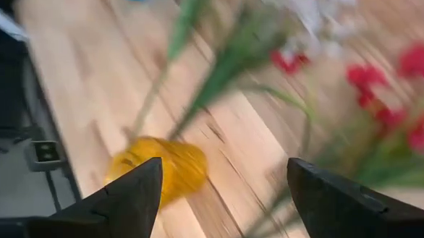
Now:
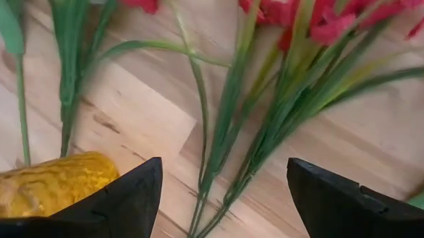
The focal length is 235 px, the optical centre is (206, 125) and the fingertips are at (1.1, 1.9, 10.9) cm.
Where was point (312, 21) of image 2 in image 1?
[411, 132]
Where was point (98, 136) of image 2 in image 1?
[204, 137]
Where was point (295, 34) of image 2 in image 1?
[394, 135]
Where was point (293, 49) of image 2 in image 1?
[389, 143]
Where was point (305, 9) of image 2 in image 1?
[409, 123]
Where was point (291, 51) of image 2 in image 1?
[385, 143]
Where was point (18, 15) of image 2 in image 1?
[186, 37]
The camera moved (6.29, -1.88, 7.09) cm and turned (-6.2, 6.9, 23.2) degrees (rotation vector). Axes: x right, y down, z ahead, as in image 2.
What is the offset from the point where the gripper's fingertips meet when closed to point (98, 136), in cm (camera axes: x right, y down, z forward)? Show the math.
Same point in image 1: (204, 137)
Lens distortion: small
Without the rotation = (204, 137) rotated by (6.2, -6.9, -23.2) degrees = (176, 118)
Parallax in x = 176 - 98 = 78 px
Pixels from centre = 176 - 206 = -30 px
Depth = (focal length × move right - pixels from centre × move ahead) / parallax = (235 × 6.29 - (-30) × 7.09) / 78 = (1478.15 - (-212.7)) / 78 = 1690.85 / 78 = 21.7 cm
Right of the camera = (x - centre x) × depth / focal length = (98 - 206) × 21.7 / 235 = -10.0 cm
Down from the camera = (y - centre y) × depth / focal length = (136 - 125) × 21.7 / 235 = 1.0 cm
Offset = (right, down, depth) - fingertips = (-10.0, 1.0, 21.7) - (1.1, 1.9, 10.9) = (-11.1, -0.9, 10.8) cm
Between the fingers? no
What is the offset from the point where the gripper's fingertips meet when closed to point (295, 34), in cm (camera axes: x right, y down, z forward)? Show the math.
Same point in image 1: (394, 135)
Lens distortion: small
Without the rotation = (394, 135) rotated by (6.2, -6.9, -23.2) degrees = (340, 46)
Parallax in x = 340 - 295 = 45 px
Pixels from centre = 340 - 206 = 134 px
Depth = (focal length × move right - pixels from centre × move ahead) / parallax = (235 × 6.29 - 134 × 7.09) / 45 = (1478.15 - 950.06) / 45 = 528.09 / 45 = 11.7 cm
Right of the camera = (x - centre x) × depth / focal length = (295 - 206) × 11.7 / 235 = 4.4 cm
Down from the camera = (y - centre y) × depth / focal length = (34 - 125) × 11.7 / 235 = -4.5 cm
Offset = (right, down, depth) - fingertips = (4.4, -4.5, 11.7) - (1.1, 1.9, 10.9) = (3.3, -6.4, 0.8) cm
Between the fingers? no
